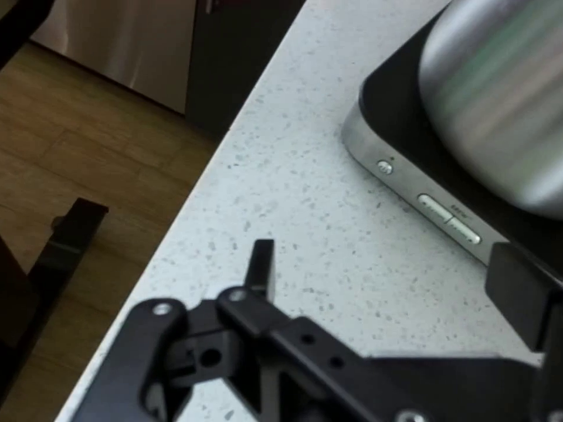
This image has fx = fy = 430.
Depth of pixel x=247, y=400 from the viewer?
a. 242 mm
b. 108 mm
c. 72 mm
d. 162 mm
b
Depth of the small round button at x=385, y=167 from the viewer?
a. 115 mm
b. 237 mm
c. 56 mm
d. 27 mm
b
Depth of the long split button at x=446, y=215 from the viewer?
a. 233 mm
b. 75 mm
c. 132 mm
a
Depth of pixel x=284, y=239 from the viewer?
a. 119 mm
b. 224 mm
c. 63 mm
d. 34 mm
b
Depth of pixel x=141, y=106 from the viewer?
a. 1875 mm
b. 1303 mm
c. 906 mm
b
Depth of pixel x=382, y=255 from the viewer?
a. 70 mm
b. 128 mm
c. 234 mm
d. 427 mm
c
